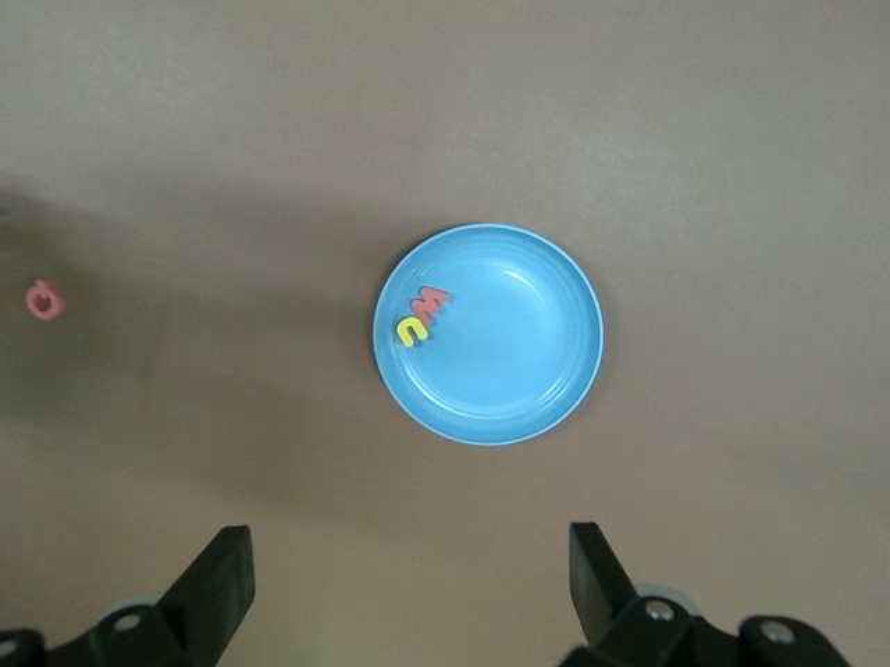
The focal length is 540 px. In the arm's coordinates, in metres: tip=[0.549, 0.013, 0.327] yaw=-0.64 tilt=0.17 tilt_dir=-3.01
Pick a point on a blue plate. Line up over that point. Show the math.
Blue plate: pixel (490, 318)
Spot straight below the gripper: (476, 317)
Offset right in the image ≈ 0.012 m
Offset up in the image ≈ -0.001 m
Image right, in the arm's axes = (cos(yaw), sin(yaw)) = (cos(-0.64), sin(-0.64)) = (0.802, -0.597)
Image up, in the arm's axes = (-sin(yaw), cos(yaw)) = (0.597, 0.802)
Move = offset right × image right + offset up × image up = 0.012 × (0.802, -0.597) + (-0.001) × (0.597, 0.802) = (0.009, -0.008) m
Target = tip + move = (0.549, 0.013) + (0.009, -0.008) = (0.558, 0.005) m
Length of the move = √(0.009² + (-0.008)²) = 0.012 m
Lined up already (within 0.02 m)? 0.012 < 0.02, so yes
